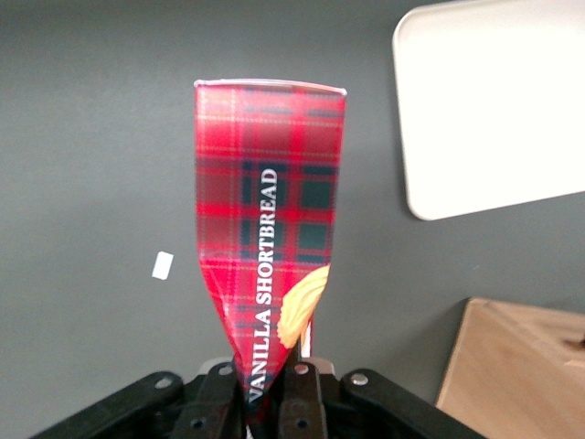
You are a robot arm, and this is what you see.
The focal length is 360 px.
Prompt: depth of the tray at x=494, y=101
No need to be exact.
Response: 464 millimetres

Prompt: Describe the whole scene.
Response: A dark gripper holds a red tartan package with white lettering above a plain grey surface. A white item with rounded corners is at the upper right and part of a wooden object is at the lower right. A small white scrap lies on the left.

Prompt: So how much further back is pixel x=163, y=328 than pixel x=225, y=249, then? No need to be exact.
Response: 396 millimetres

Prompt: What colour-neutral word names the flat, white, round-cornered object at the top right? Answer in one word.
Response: Tray

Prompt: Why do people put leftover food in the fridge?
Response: The cold slows the growth of germs, so the food keeps for longer.

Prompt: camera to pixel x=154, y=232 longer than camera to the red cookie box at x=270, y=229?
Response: yes

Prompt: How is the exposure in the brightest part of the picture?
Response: Overexposed, nearly pure white

